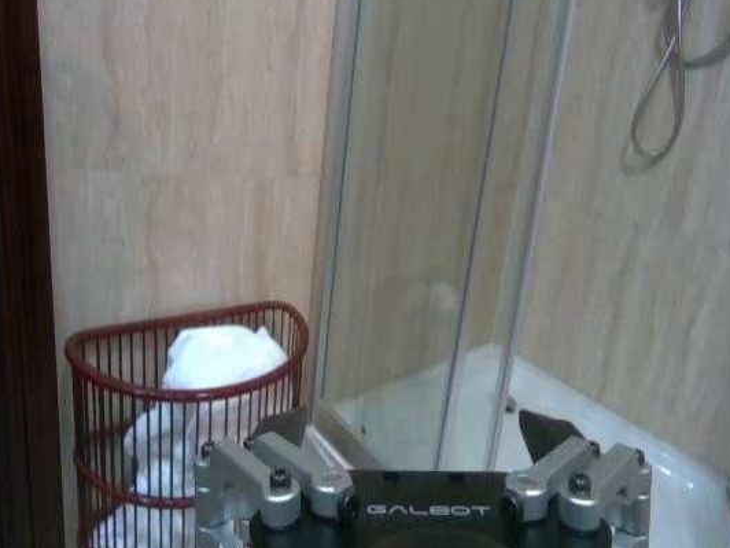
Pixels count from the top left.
Depth of point (x=6, y=35) from the viewer, in cm? Leave out the unit. -> 64.4
Guess how far point (x=571, y=335) is from the lens. Answer in cm. Leave out the unit. -> 144.9
please estimate depth for point (x=77, y=445)
Answer in cm. Leave out the unit. -> 79.3
